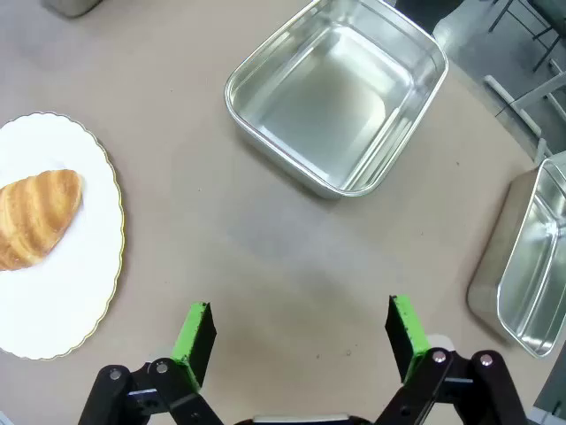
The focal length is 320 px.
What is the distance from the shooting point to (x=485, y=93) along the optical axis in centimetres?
136.5

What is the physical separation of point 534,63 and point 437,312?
228.1cm

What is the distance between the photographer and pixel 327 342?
0.809 ft

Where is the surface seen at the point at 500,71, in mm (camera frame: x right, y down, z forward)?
(1259, -856, 1408)

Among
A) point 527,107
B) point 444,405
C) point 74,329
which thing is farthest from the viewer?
point 527,107

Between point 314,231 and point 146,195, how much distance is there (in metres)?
0.140

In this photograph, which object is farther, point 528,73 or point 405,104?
point 528,73

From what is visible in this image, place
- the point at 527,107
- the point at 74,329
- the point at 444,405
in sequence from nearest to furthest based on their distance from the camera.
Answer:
the point at 74,329 → the point at 444,405 → the point at 527,107

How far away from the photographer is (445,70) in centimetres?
23.1

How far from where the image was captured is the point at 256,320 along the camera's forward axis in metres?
0.242

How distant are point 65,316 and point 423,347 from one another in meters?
0.256

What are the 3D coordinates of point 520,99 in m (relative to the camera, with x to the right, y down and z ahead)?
(1.321, -0.664, 1.340)

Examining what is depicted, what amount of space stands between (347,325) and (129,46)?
12.92 inches

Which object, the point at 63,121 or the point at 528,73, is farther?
the point at 528,73

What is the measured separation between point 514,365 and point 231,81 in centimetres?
40.1

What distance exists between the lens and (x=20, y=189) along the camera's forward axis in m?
0.189

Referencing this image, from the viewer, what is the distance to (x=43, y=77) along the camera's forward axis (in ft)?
0.791

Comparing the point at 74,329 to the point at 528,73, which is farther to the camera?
the point at 528,73

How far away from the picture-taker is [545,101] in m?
1.422

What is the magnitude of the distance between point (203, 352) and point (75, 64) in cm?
30.4

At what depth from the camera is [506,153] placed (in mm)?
293

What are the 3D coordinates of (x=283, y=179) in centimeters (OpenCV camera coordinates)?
(0.0, -3.2, 25.9)

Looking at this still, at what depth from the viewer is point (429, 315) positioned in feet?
0.854
